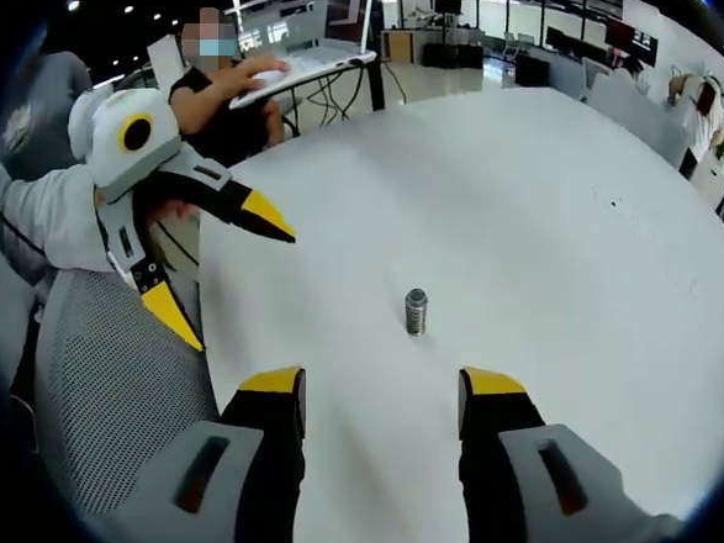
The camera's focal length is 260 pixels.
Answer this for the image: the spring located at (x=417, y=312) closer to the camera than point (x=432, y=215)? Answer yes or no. Yes
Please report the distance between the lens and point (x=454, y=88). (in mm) ~2763 mm
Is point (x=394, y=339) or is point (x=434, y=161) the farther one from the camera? Point (x=434, y=161)
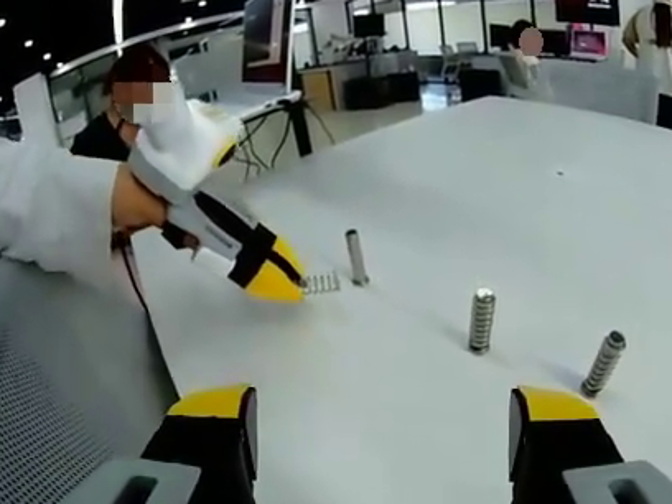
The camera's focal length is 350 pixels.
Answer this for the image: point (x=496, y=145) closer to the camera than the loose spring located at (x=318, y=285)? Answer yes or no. No
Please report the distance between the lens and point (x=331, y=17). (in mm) ~5198 mm
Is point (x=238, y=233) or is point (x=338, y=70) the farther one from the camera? Point (x=338, y=70)
